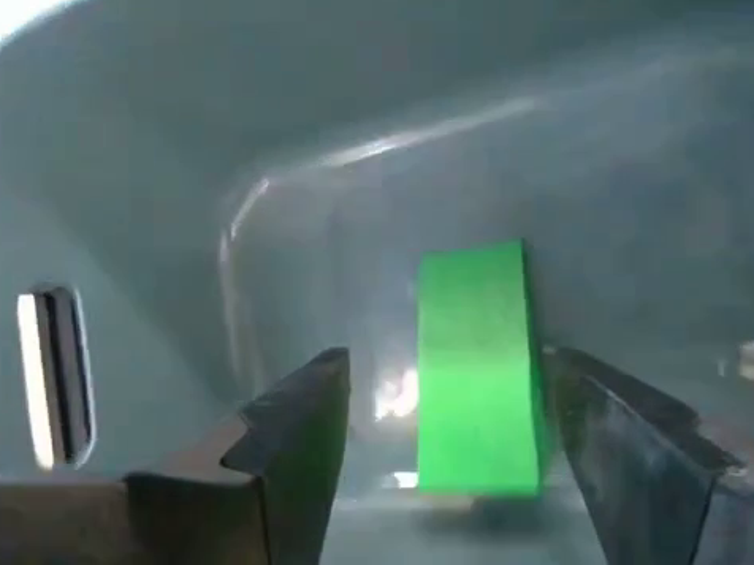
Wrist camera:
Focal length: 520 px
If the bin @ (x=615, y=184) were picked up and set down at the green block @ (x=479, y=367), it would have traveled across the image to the left.
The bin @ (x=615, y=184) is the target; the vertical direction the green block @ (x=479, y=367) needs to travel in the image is up.
